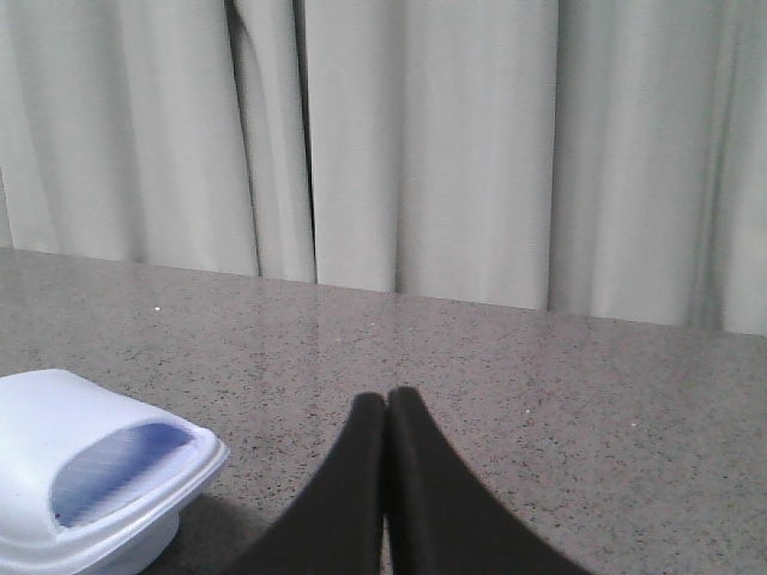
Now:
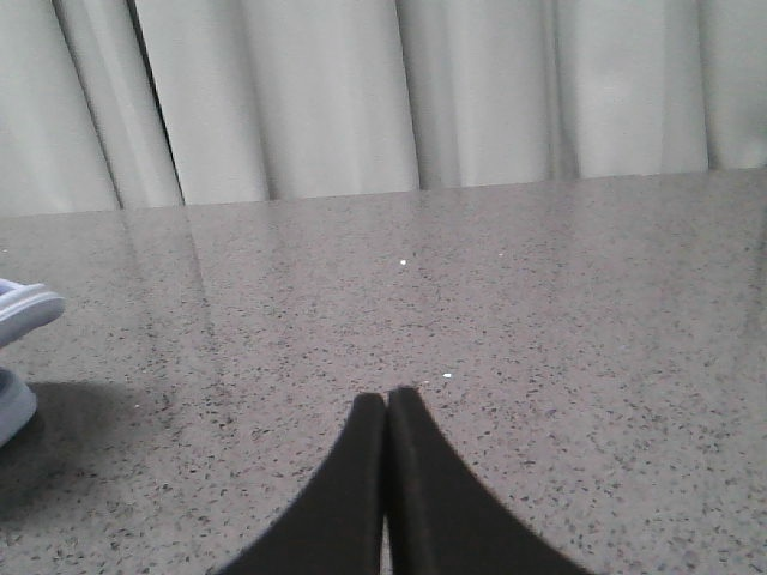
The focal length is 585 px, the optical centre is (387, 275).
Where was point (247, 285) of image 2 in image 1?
hidden
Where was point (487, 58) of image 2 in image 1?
[640, 198]
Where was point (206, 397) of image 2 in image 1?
hidden
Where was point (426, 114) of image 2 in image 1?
[565, 239]
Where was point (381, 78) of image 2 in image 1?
[526, 201]
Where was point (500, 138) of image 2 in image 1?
[640, 276]
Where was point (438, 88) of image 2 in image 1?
[582, 216]
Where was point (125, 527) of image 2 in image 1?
out of view
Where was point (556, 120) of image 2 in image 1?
[704, 267]
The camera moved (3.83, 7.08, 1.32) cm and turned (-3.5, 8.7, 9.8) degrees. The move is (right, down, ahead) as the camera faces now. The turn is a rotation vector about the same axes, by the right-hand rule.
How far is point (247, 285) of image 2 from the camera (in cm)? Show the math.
Same point in image 1: hidden, so can't triangulate
Estimated depth ≈ 42.9 cm
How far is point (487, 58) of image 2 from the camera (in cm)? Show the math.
Same point in image 1: (640, 198)
Lens distortion: small
Without the rotation = (640, 198) rotated by (3.5, -8.7, -9.8) degrees = (524, 133)
Disparity in y = 133 - 58 = 75 px
Pixels from centre = 133 - 275 = -142 px
Depth = (focal length * move down - pixels from centre * move ahead) / disparity = (585 * 7.08 - (-142) * 1.32) / 75 = (4141.8 - (-187.44)) / 75 = 4329.24 / 75 = 57.7 cm
